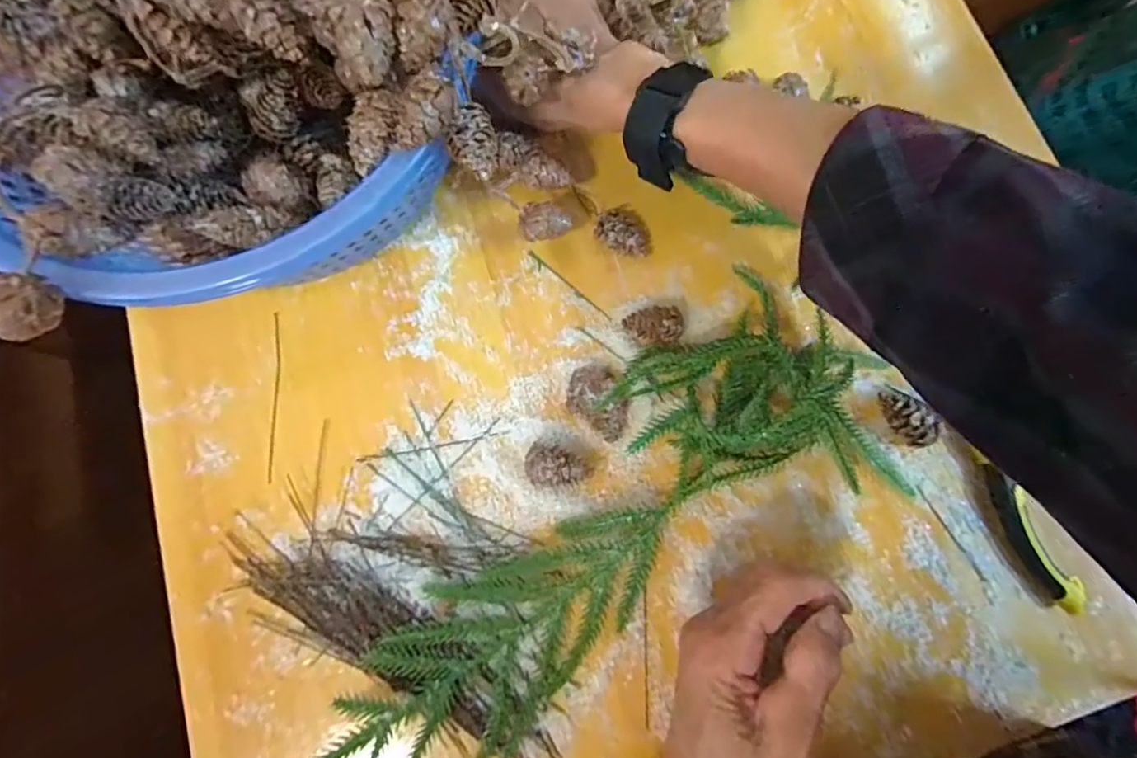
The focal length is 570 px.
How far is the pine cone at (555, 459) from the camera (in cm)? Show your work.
Edge pixels: (524, 462), (593, 462)
Physical span ≈ 3.9 cm
Apparent span = 593 - 524 = 69 px
Depth = focal length × physical span / apparent span = 570 × 3.9 / 69 = 32.2 cm
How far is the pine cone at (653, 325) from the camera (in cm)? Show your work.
Edge pixels: (622, 328), (685, 322)
Physical span ≈ 3.8 cm
Apparent span = √((685 - 622)² + (328 - 322)²) = 63 px
Depth = focal length × physical span / apparent span = 570 × 3.8 / 63 = 34.4 cm
